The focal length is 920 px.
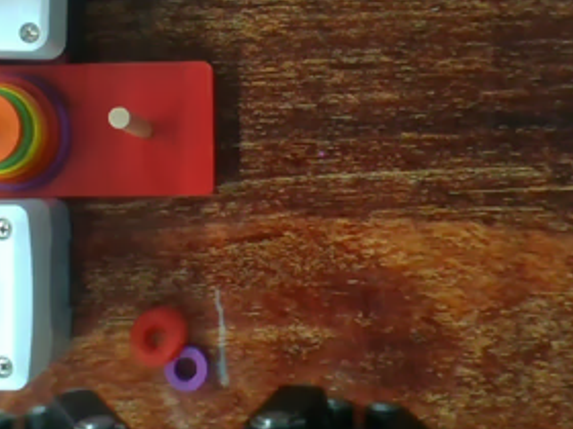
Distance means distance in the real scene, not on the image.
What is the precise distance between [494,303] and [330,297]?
71 millimetres

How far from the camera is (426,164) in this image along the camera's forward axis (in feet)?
1.37

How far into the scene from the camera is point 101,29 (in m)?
0.41

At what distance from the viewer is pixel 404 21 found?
41.2 centimetres

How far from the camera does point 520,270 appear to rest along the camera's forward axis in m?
0.42

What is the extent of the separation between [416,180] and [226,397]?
12.9 centimetres

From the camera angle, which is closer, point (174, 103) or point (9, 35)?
point (9, 35)

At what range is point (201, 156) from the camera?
1.336ft

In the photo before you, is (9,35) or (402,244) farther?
(402,244)

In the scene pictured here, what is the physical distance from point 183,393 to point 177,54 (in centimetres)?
15.4

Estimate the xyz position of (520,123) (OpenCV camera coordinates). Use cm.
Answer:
(10.2, -4.0, 41.6)

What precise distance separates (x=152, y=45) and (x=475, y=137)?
0.492 feet

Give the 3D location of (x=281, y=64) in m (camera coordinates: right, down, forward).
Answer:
(-0.002, -0.068, 0.413)

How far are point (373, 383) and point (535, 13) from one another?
0.18 meters

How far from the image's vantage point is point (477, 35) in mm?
413

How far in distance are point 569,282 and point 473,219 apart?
0.05m

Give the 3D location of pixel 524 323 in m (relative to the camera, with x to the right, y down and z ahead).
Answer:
(0.103, 0.047, 0.421)

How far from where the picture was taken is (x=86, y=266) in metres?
0.42

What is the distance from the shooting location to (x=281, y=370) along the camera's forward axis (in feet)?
1.38

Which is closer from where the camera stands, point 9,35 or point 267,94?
point 9,35

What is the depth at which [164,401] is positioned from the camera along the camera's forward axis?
42.2cm
